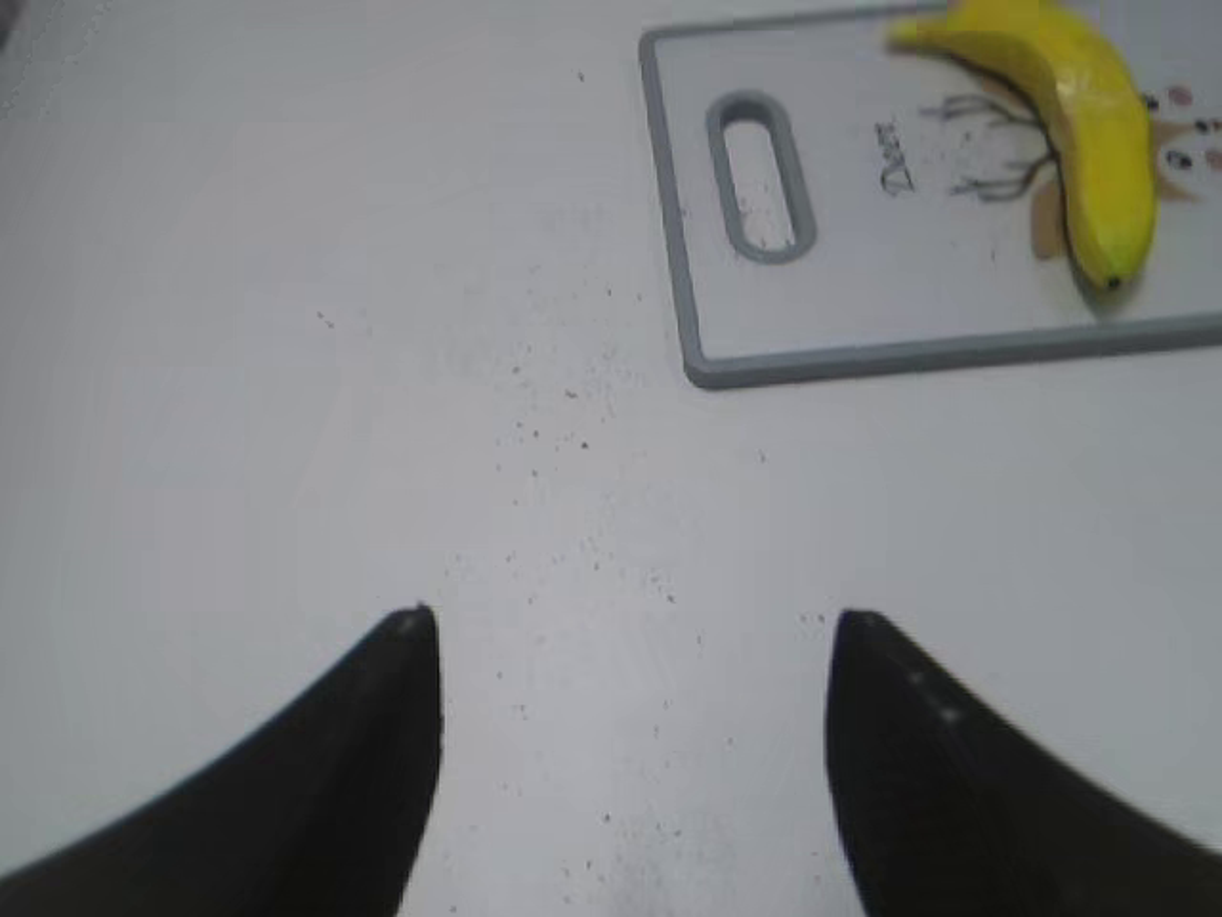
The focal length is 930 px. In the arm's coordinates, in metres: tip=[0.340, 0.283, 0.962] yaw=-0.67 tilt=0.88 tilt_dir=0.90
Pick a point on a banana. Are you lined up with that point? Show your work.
Banana: pixel (1033, 42)
Where the gripper would land if it went straight down: (618, 860)
Offset right in the image ≈ 0.188 m
Offset up in the image ≈ 0.343 m
Image right, in the arm's axes = (cos(yaw), sin(yaw)) = (cos(-0.67), sin(-0.67)) = (0.784, -0.621)
Image up, in the arm's axes = (-sin(yaw), cos(yaw)) = (0.621, 0.784)
Move = offset right × image right + offset up × image up = 0.188 × (0.784, -0.621) + 0.343 × (0.621, 0.784) = (0.360, 0.152) m
New position = tip + move = (0.340, 0.283) + (0.360, 0.152) = (0.700, 0.435) m
Length of the move = √(0.360² + 0.152²) = 0.391 m
Lined up (within 0.02 m)? 0.391 ≥ 0.02, so no
